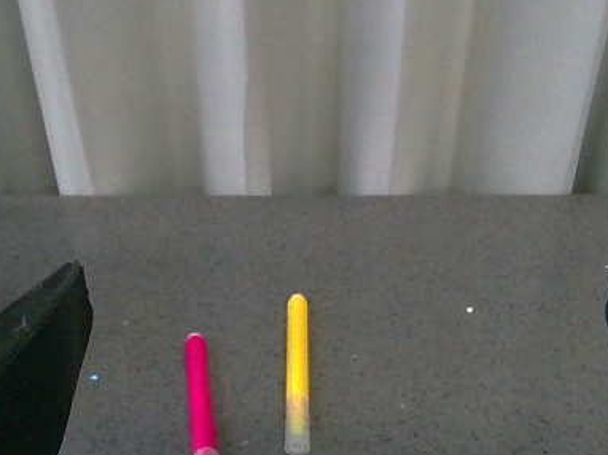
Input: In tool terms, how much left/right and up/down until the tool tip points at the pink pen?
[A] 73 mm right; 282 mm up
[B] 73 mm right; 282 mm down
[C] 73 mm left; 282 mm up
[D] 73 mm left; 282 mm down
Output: [D]
